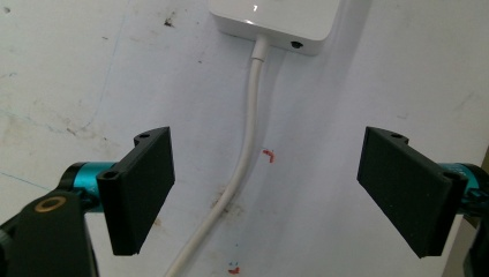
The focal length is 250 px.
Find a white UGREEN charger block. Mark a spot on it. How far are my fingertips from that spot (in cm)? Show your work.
Where the fingertips would meet: at (265, 155), depth ≈ 11.4 cm
White UGREEN charger block: at (294, 21), depth ≈ 16.5 cm
Forward = object depth − fingertip depth = 16.5 − 11.4 = 5.1 cm
Right of the fingertips ≈ 2.3 cm
Down from the fingertips ≈ -8.5 cm
Total distance = √(forward² + right² + down²) = √(5.1² + 2.3² + (-8.5)²) = 10.2 cm
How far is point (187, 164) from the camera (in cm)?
20.4
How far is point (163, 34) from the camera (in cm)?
20.7
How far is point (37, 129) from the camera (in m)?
0.222
